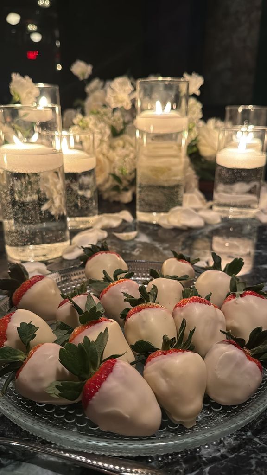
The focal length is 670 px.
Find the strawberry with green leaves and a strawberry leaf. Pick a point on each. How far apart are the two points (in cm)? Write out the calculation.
Strawberry with green leaves: at (108, 390), depth: about 40.8 cm
Strawberry leaf: at (66, 389), depth: about 41.1 cm
Offset in the image plane: about 2.6 cm
Depth offset = 41.1 - 40.8 = 0.3 cm
Straight-line distance = sqrt(offset in the image plane^2 + depth offset^2) = sqrt(2.6^2 + 0.3^2) = 2.6 cm
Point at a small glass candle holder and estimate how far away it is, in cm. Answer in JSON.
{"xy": [159, 145], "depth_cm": 75.4}
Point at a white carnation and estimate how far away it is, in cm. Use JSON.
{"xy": [209, 138], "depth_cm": 85.3}
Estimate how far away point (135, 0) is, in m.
1.16
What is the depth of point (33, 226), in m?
0.65
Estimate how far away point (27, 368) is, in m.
0.43
